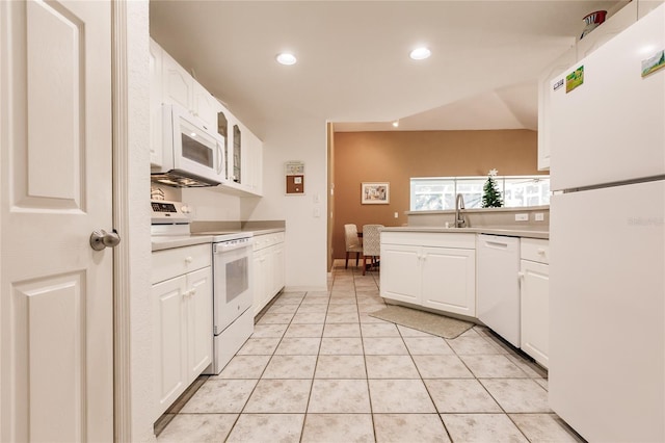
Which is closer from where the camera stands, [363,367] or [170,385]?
[170,385]

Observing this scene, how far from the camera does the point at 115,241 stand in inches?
34.8

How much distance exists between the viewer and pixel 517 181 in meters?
6.32

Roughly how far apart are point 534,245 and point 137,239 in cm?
211

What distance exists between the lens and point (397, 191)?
6359mm

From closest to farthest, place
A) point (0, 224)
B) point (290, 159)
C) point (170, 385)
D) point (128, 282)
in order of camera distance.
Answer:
point (0, 224), point (128, 282), point (170, 385), point (290, 159)

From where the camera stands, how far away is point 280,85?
2795 mm

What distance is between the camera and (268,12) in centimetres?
180

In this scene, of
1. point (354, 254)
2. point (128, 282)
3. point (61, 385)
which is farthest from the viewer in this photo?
point (354, 254)

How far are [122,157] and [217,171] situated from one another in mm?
1291

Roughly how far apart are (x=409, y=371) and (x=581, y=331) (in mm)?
934

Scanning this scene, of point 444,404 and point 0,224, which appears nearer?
point 0,224

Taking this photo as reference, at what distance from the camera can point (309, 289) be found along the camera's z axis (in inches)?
145

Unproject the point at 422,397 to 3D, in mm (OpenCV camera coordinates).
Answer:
(472, 925, 1438)

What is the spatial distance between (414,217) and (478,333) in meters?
1.60

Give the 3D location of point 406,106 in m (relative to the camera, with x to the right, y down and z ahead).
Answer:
(0.91, -1.40, 3.35)

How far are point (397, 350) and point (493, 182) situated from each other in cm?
245

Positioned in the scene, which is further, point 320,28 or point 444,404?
point 320,28

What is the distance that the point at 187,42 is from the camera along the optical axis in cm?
207

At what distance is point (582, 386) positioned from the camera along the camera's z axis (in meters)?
1.09

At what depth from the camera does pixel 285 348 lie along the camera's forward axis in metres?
2.02

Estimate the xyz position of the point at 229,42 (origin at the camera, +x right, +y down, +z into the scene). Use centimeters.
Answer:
(-78, -136, 208)

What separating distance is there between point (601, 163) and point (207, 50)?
2572mm
